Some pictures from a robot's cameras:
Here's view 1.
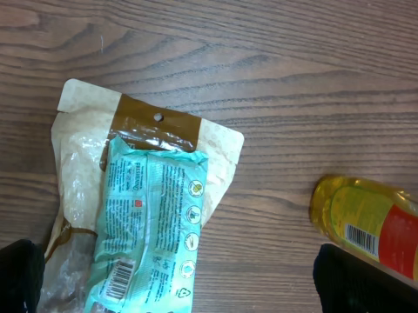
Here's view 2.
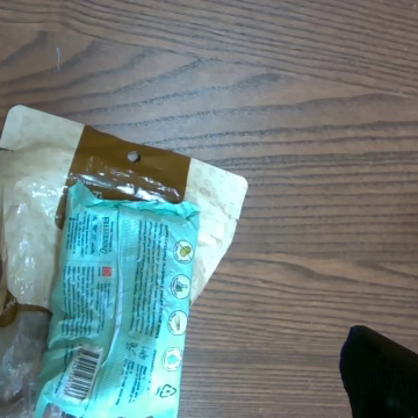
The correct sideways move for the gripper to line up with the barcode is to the left.
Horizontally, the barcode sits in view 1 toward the right.
